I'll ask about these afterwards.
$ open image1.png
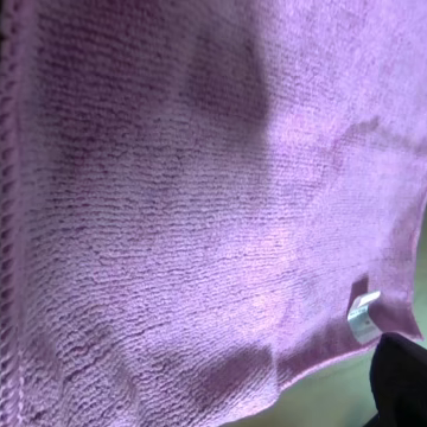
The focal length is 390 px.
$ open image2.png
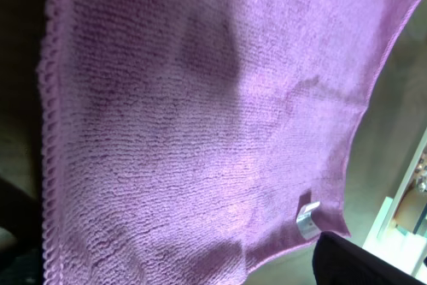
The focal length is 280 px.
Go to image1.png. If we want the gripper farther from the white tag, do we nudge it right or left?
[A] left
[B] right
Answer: A
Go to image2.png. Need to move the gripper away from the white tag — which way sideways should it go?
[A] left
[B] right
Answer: A
